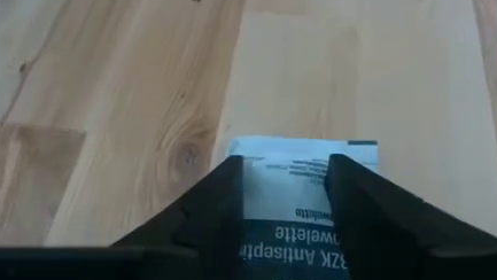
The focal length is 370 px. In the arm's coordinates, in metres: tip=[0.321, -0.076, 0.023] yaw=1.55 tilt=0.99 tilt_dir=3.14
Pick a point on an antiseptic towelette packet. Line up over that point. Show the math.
Antiseptic towelette packet: pixel (286, 233)
Going straight down, the gripper lands at: (289, 175)
Error right in the picture ≈ -0.002 m
Error up in the picture ≈ -0.018 m
Picture right, in the arm's axes = (cos(yaw), sin(yaw)) = (cos(1.55), sin(1.55)) = (0.021, 1.000)
Picture up, in the arm's axes = (-sin(yaw), cos(yaw)) = (-1.000, 0.021)
Move = error right · picture right + error up · picture up = -0.002 · (0.021, 1.000) + (-0.018) · (-1.000, 0.021) = (0.018, -0.002) m
Target = tip + move = (0.321, -0.076) + (0.018, -0.002) = (0.339, -0.078) m
Distance to move = √(0.018² + (-0.002)²) = 0.018 m
Lined up already (within 0.02 m)? 0.018 < 0.02, so yes
